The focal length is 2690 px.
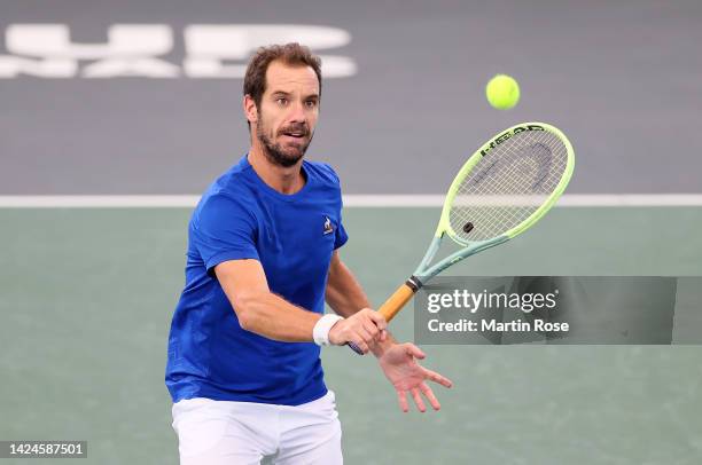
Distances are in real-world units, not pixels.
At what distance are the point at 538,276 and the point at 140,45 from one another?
5.18 meters

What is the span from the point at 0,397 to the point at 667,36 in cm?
666

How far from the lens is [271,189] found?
26.5ft

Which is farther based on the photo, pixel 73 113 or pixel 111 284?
pixel 73 113

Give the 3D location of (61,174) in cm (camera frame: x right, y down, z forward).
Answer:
(-162, -32, 1502)

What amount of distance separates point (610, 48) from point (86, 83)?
332cm

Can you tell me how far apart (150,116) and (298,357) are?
7.83 meters

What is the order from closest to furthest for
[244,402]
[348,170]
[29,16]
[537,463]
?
[244,402]
[537,463]
[348,170]
[29,16]

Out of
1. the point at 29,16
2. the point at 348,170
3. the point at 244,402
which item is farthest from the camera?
the point at 29,16

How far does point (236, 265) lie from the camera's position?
7.60 meters

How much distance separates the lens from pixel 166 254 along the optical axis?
13.3 meters

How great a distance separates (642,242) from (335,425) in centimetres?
473

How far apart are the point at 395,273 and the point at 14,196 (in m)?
2.54

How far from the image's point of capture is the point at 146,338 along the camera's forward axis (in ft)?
40.9

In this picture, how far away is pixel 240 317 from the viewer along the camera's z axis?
7.52 m

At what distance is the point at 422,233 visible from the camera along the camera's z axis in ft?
44.2

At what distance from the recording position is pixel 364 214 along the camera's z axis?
13.9m

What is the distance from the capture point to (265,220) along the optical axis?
797 cm

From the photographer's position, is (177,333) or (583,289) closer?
(177,333)

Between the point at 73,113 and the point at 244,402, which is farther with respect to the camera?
the point at 73,113

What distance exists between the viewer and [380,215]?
45.4 ft

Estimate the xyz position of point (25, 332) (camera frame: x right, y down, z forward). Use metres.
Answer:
(-1.52, 0.47, 12.55)

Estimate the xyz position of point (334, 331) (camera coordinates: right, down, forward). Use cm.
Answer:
(-4, 26, 716)
